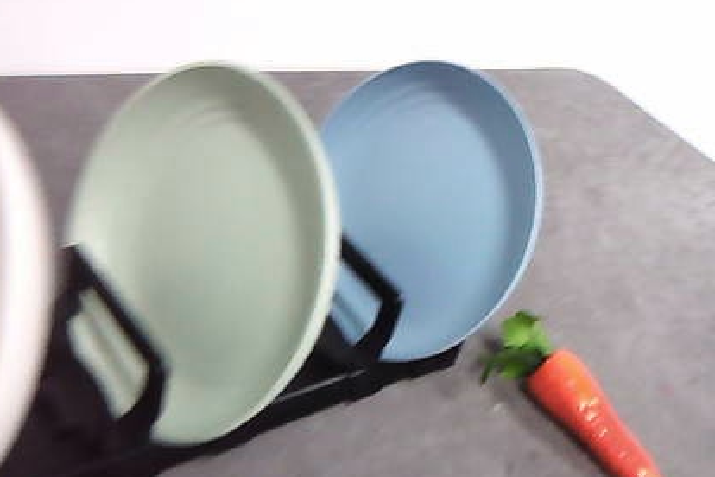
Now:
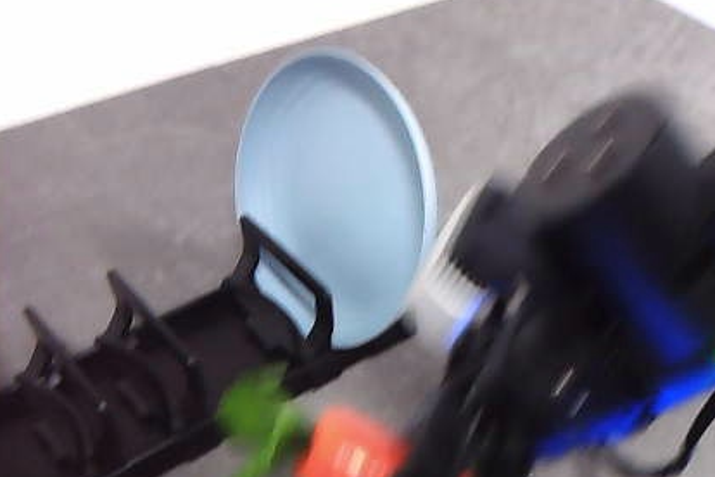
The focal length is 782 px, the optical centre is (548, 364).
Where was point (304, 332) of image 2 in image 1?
[353, 339]
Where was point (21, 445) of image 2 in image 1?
hidden
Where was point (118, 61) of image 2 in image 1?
[144, 39]
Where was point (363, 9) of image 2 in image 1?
[390, 59]
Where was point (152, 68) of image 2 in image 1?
[175, 56]
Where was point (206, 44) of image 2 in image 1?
[235, 48]
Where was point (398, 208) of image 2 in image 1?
[485, 229]
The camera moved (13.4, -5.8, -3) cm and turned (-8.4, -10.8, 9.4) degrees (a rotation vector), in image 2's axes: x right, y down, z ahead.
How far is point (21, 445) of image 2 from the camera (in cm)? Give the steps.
In image 1: hidden, so can't triangulate
Depth ~ 50.4 cm
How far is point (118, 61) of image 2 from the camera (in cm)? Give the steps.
In image 1: (144, 39)
Lens distortion: small
With the camera's turn undone = (144, 39) rotated by (8.4, 10.8, -9.4) degrees = (242, -11)
Parallax in x = 242 - 118 = 124 px
Pixels from centre = 242 - 548 = -306 px
Depth = (focal length * move right - pixels from centre * move ahead) / parallax = (782 * 13.4 - (-306) * (-3)) / 124 = (10478.8 - 918) / 124 = 9560.8 / 124 = 77.1 cm
